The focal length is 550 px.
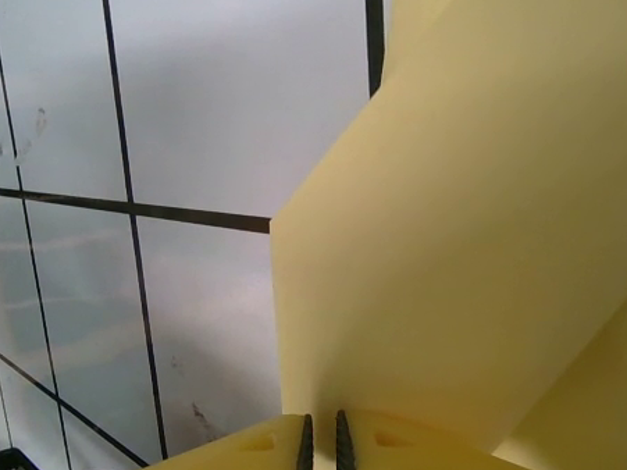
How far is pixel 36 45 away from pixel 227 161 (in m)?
0.117

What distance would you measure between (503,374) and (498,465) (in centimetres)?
2.0

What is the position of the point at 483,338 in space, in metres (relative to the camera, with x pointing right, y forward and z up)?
(0.027, 0.086, -0.016)

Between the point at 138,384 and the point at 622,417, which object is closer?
the point at 622,417

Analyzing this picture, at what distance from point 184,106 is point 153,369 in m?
0.092

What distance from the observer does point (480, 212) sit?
0.083 metres

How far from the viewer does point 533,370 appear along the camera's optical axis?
0.085m

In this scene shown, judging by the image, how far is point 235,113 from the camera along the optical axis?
0.131 metres

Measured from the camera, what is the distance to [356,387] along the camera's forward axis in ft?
0.332

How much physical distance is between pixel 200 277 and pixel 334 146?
6.8 cm

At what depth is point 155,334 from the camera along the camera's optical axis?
182 mm

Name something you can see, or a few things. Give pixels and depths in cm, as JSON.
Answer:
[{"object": "folded yellow paper", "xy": [495, 246], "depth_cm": 8.2}]

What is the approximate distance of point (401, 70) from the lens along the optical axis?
8.8 cm

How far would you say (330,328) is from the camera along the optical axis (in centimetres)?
10.6

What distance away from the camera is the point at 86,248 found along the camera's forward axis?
0.675 feet

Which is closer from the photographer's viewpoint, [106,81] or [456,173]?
[456,173]

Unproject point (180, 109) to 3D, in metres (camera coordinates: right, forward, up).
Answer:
(-0.036, 0.147, 0.034)

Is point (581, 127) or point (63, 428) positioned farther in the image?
point (63, 428)
